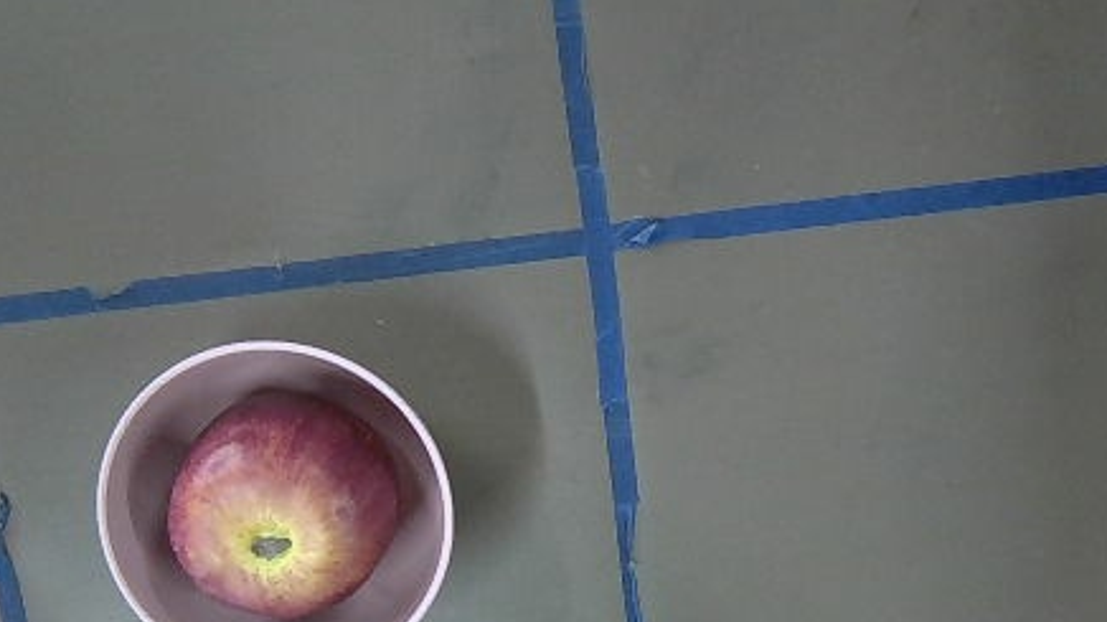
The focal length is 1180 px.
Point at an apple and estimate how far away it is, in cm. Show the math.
Position in the image: (285, 498)
Edges: (234, 605), (334, 405)
Size in the image = √((334 − 234)² + (605 − 405)²) = 224 px
Physical size ≈ 7.4 cm
Distance = focal length × physical size ÷ size in the image = 1180 × 7.4 ÷ 224 = 39.0 cm
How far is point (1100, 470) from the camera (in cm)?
45.1
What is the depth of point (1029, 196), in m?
0.430
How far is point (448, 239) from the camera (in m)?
0.430
